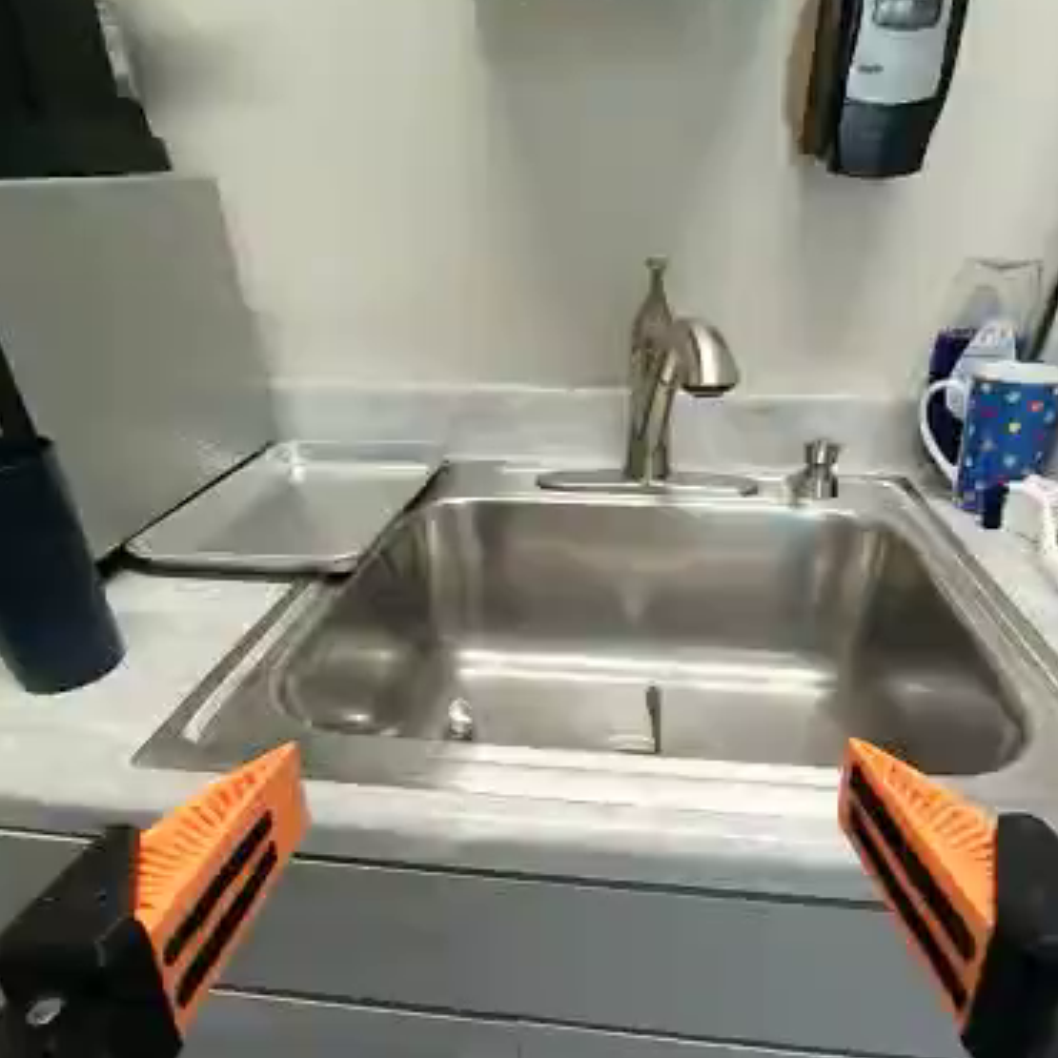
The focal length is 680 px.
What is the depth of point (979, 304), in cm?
67.6
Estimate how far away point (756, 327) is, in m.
0.757
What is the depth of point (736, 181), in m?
0.686
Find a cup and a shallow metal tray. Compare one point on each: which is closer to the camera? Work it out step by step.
Cup: pixel (1013, 404), depth ≈ 60.6 cm
Shallow metal tray: pixel (301, 507), depth ≈ 71.8 cm
Depths: 60.6 < 71.8
Closer: cup
